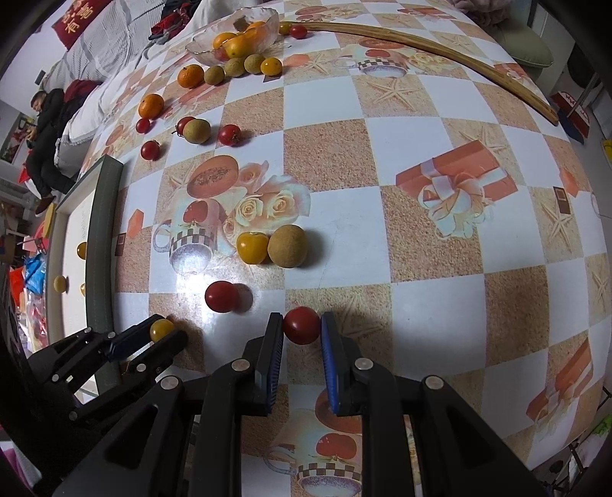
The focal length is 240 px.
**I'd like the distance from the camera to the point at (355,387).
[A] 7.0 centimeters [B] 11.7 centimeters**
A

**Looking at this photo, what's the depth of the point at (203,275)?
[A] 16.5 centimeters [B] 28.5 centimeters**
A

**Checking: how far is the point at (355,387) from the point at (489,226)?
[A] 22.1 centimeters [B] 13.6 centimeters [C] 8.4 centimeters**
B

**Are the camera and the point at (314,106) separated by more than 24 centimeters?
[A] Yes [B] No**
B

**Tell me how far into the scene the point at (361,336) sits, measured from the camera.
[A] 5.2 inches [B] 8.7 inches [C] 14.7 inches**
A

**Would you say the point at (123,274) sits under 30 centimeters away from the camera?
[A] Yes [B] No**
A

